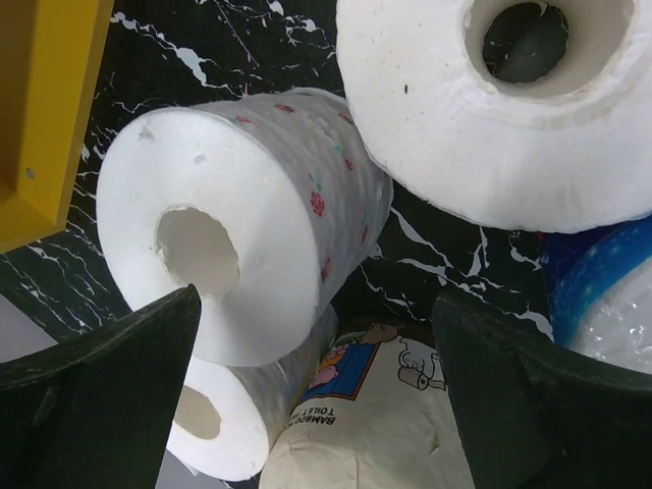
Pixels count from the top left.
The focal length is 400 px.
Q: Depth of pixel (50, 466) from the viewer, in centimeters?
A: 6.9 cm
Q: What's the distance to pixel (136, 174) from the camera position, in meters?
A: 0.152 m
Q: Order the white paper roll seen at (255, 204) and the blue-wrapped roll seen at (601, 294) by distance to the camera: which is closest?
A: the blue-wrapped roll
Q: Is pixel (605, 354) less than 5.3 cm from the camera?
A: no
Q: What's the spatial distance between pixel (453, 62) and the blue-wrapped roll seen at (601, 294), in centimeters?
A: 7.6 cm
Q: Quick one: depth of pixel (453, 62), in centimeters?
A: 10.8 cm
